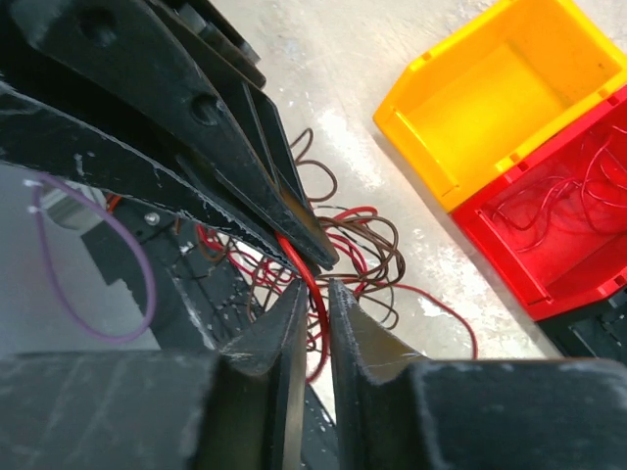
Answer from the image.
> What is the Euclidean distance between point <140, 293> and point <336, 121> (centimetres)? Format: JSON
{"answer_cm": 27.4}
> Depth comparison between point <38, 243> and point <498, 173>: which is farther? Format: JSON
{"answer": "point <38, 243>"}
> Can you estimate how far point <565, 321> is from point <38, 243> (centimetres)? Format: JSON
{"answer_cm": 53.0}
